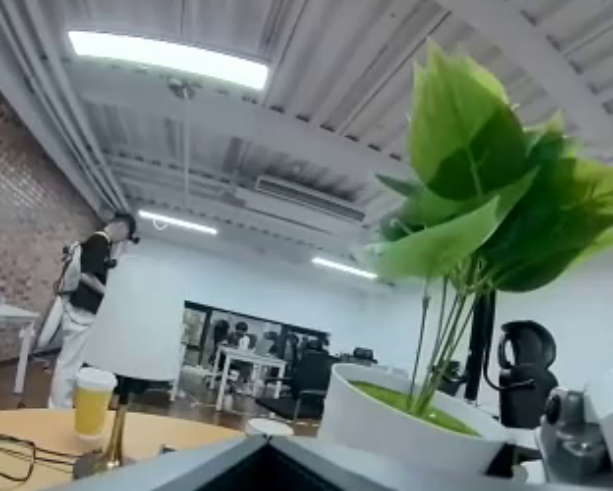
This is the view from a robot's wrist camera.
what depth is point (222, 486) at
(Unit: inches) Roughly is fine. Estimated at 3in.
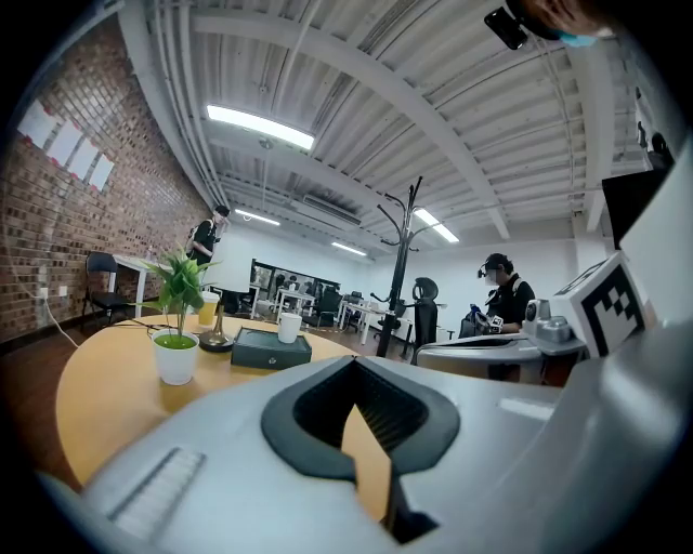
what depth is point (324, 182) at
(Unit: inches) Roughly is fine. Estimated at 95in.
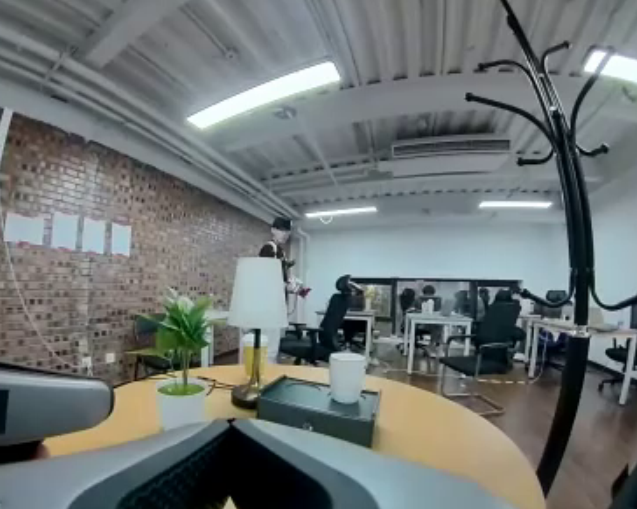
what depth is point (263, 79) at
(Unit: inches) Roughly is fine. Estimated at 63in.
